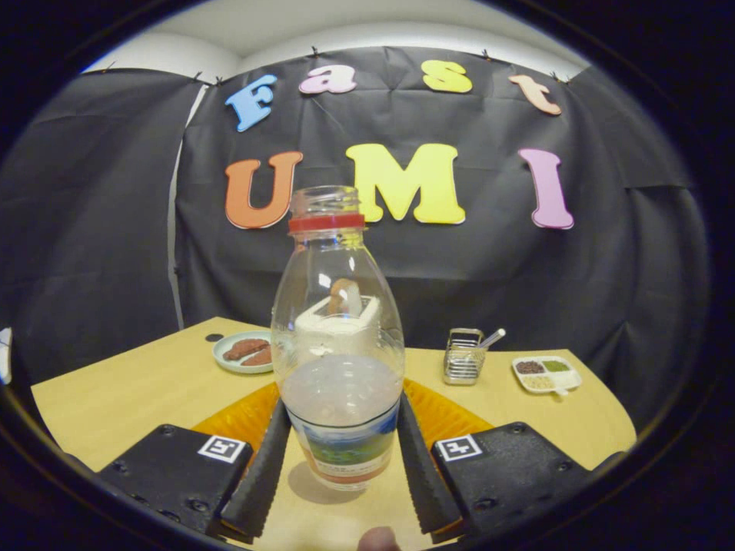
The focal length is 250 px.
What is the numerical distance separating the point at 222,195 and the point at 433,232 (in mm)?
806

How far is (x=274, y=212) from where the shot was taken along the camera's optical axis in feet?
2.56

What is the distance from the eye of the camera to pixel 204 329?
658 millimetres

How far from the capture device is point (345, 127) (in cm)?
72.4

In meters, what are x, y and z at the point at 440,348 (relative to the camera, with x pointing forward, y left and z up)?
(0.687, -0.218, -0.240)

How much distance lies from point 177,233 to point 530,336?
142.2cm

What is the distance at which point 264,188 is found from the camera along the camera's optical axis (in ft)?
2.60

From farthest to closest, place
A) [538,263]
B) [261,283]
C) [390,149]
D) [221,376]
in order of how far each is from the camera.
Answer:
1. [261,283]
2. [390,149]
3. [538,263]
4. [221,376]

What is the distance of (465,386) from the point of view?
0.43 meters

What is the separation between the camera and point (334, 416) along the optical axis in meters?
0.09

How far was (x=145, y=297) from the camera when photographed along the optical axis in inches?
28.82

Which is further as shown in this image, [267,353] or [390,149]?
[390,149]

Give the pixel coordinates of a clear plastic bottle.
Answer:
[338,344]

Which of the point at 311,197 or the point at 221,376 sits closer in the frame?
the point at 311,197

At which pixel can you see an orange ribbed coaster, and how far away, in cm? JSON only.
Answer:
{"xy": [450, 419], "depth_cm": 9.2}

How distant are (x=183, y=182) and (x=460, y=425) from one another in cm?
128.0

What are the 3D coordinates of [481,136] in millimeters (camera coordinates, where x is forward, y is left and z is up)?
(628, -378, 509)

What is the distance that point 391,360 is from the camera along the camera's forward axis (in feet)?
0.33

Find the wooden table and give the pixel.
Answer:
(134, 392)

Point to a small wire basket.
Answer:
[463, 356]

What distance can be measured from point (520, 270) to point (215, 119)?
1475mm

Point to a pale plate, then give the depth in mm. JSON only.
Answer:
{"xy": [224, 354], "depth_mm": 490}
